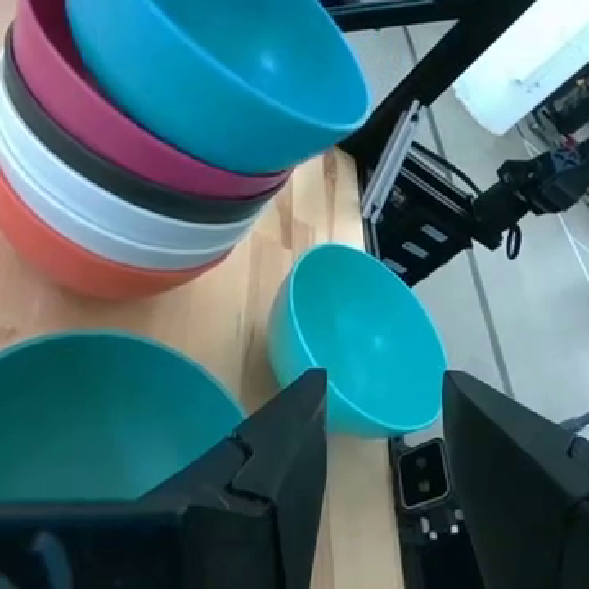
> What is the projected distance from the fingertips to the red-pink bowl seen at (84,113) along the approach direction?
Approximately 5.0 inches
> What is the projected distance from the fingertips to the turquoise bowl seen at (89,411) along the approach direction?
Approximately 5.2 inches
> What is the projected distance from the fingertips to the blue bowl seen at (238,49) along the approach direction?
Approximately 9.7 inches
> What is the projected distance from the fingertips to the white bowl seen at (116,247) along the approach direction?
Approximately 6.0 inches
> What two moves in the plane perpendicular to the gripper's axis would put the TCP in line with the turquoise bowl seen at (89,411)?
Left: 5.3 inches / down: 3.4 inches
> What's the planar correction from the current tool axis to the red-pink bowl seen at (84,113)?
Left: 4.4 inches / up: 2.1 inches
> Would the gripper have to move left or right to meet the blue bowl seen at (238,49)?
Left
